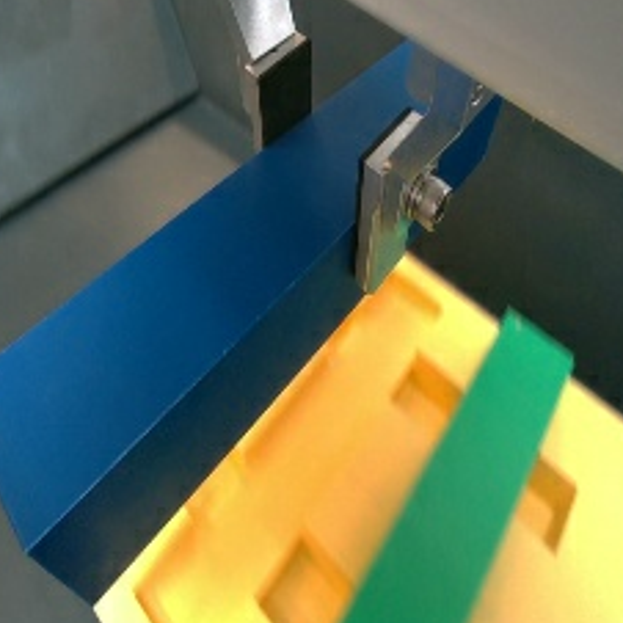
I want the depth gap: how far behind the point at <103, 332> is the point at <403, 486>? Roughly 4.4 inches
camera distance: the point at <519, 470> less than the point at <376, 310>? Yes
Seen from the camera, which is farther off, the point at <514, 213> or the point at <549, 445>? The point at <514, 213>
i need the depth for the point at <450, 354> Roughly 10.1 inches
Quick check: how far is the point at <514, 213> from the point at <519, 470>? Roughly 6.5 inches
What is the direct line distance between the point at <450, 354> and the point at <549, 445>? Roughly 2.4 inches
